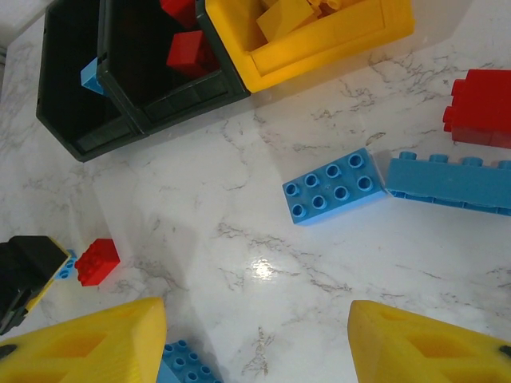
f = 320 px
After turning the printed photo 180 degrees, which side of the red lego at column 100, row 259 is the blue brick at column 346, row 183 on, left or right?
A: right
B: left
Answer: B
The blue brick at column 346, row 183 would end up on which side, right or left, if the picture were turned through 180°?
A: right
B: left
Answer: B
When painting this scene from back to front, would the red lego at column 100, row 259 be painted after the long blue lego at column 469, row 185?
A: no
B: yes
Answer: A
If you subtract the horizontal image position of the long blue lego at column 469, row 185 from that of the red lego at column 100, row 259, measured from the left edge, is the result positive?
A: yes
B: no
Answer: B
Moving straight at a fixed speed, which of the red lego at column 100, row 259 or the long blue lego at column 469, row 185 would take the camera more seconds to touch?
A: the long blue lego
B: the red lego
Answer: B
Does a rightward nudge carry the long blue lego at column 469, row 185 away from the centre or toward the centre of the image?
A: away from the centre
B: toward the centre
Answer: A
